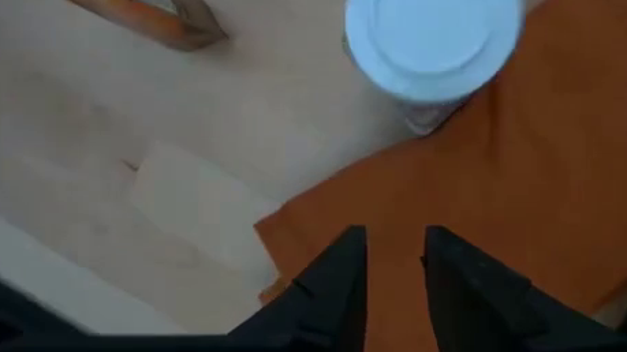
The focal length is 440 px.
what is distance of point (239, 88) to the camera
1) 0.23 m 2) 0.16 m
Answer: 1
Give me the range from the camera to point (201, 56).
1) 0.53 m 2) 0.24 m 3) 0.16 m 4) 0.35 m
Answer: 2
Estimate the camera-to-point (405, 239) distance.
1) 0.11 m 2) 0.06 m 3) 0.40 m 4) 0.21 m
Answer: 4
